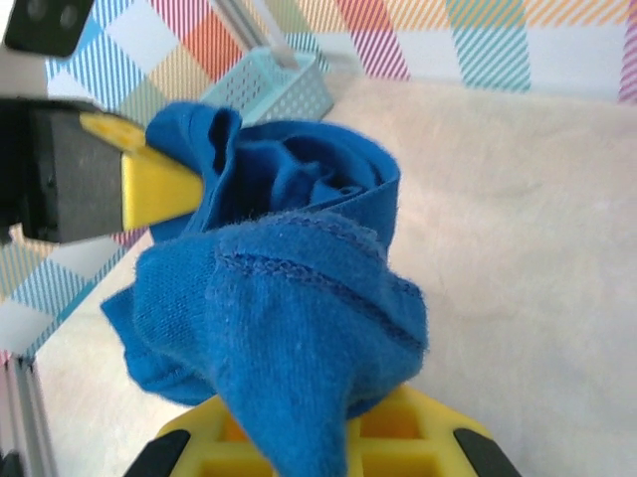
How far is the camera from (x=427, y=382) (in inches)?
12.91

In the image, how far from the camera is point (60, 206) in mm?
175

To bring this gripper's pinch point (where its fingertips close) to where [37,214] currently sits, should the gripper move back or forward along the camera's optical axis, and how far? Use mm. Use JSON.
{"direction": "forward", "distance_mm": 88}

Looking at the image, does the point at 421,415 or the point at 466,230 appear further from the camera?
the point at 466,230

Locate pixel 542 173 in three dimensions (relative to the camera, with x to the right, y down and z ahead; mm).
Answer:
(226, -66, 382)

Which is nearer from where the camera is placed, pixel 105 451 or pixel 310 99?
pixel 105 451

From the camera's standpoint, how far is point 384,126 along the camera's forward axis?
540 mm

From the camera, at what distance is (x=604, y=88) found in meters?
0.393

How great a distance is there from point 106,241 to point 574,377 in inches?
28.73

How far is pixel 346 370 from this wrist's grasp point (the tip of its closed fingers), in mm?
41

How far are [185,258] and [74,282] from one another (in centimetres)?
77.6

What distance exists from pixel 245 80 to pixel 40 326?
0.582 metres

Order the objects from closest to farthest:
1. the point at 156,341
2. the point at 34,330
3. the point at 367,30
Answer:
the point at 156,341
the point at 367,30
the point at 34,330

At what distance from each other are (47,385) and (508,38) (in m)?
0.775

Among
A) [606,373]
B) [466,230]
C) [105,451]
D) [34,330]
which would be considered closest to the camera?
[606,373]

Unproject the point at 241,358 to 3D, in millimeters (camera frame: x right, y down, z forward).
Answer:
(-10, 16, 54)

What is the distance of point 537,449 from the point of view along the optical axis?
10.55 inches

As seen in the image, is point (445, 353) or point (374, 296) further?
point (445, 353)

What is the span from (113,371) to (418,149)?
0.501 metres

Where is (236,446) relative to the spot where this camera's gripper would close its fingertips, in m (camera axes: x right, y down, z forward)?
(-0.013, -0.004, -0.034)

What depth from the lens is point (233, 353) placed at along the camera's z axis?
5.4cm

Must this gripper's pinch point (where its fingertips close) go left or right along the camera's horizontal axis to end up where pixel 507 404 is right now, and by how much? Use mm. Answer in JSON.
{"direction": "right", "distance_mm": 144}

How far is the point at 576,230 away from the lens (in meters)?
0.337

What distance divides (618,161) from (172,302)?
16.79 inches

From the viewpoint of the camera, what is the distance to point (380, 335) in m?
0.062

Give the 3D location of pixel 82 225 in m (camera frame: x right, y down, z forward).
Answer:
(-0.105, -0.007, 0.177)

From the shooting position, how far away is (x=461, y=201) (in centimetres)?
41.1
